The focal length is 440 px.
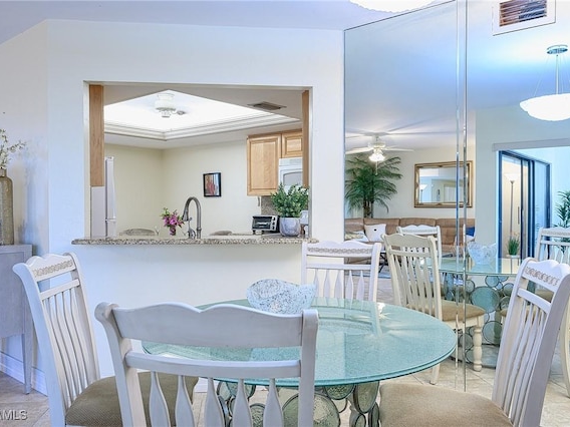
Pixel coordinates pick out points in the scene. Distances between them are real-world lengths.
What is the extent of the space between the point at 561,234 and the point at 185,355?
304cm

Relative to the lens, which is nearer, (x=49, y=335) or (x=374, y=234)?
(x=49, y=335)

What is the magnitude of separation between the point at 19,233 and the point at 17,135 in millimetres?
665

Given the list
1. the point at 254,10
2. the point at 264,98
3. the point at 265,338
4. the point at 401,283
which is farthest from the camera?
the point at 264,98

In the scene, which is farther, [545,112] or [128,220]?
[128,220]

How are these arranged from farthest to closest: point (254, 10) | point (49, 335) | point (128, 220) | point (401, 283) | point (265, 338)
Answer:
point (128, 220) → point (401, 283) → point (254, 10) → point (49, 335) → point (265, 338)

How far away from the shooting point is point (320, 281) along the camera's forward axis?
10.1ft

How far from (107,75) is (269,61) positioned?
3.39 feet

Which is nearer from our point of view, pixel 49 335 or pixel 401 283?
pixel 49 335

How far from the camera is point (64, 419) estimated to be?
4.65ft

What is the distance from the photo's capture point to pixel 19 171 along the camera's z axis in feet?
9.67

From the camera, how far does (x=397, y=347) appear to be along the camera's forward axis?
4.51 feet

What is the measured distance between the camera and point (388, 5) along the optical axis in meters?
1.70

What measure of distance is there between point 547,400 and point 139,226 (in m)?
6.21

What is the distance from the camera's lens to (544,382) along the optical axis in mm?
1216

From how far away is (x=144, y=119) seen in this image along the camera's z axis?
20.1 feet

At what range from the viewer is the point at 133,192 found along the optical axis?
23.6 feet

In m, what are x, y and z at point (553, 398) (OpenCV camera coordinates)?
(1.64, 1.13, 2.71)

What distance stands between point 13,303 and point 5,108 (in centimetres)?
137

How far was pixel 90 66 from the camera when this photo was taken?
9.04 ft

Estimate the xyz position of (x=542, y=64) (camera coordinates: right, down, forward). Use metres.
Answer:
(1.91, -1.11, 3.29)

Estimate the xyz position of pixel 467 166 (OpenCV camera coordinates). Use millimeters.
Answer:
(1314, -337, 3196)

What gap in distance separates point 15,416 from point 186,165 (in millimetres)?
5162
